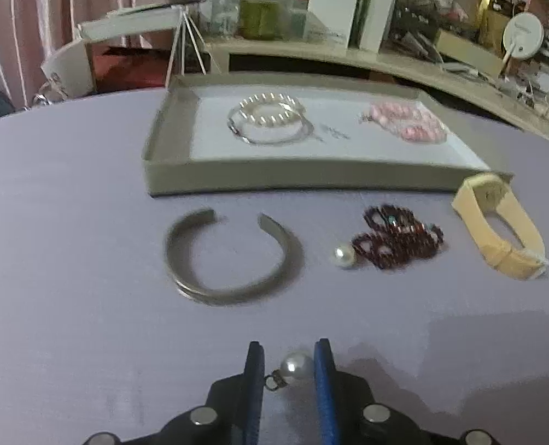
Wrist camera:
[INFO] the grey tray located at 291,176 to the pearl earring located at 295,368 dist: 13.2 cm
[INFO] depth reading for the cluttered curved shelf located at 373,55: 71.7 cm
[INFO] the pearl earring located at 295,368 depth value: 12.0 cm
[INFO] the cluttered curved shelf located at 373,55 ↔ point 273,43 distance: 24.3 cm
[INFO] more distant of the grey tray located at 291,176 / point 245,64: Point 245,64
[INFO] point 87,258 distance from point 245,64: 64.1 cm
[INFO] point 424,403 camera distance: 12.3 cm
